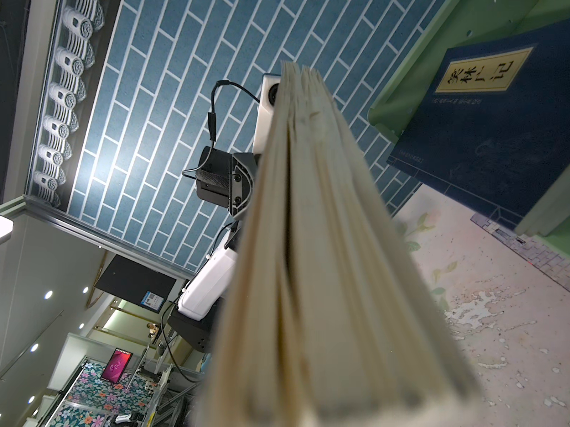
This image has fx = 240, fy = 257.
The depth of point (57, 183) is 26.6 inches.
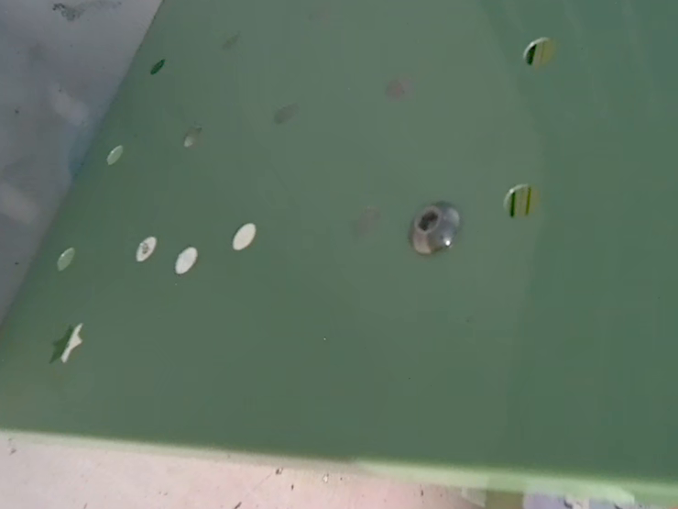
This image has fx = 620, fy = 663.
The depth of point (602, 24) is 4.1 inches.
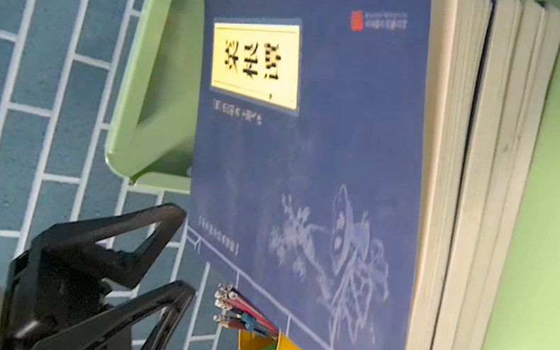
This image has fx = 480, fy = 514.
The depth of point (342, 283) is 6.8 inches.
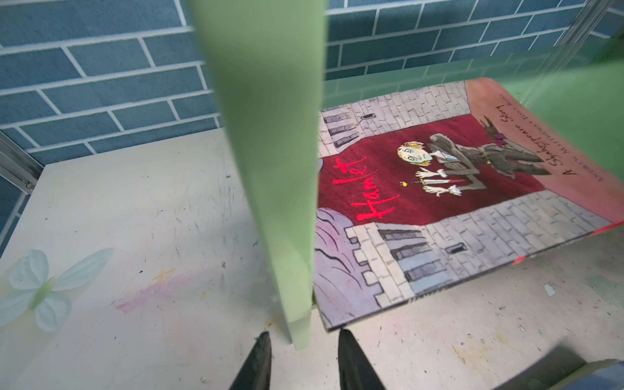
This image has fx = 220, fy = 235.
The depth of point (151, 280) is 9.5 inches.
